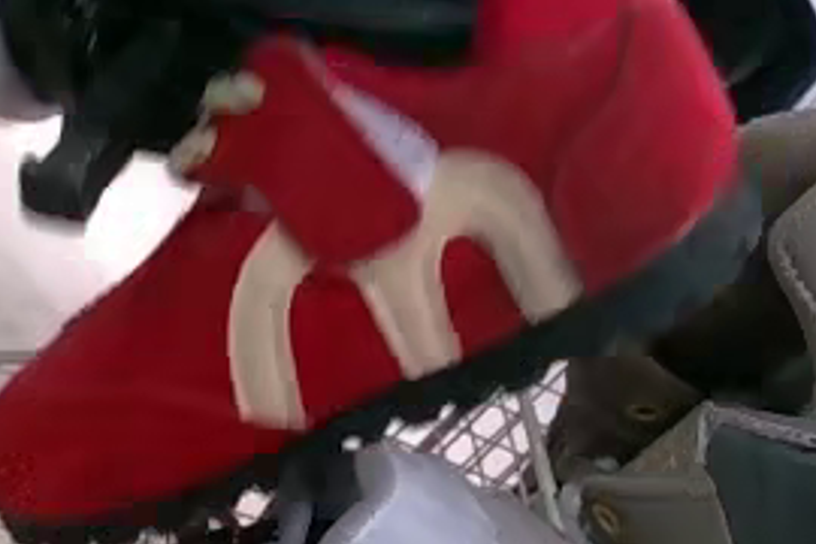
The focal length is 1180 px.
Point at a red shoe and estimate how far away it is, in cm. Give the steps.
Location: (406, 237)
Opposite edges: (238, 77), (423, 419)
Span in the image = √((423 - 238)² + (419 - 77)²) = 389 px
Physical span ≈ 6.2 cm
Distance = focal length · physical span / span in the image = 1180 · 6.2 / 389 = 18.8 cm
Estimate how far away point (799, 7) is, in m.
0.962
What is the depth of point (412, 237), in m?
0.179
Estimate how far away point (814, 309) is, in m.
0.191
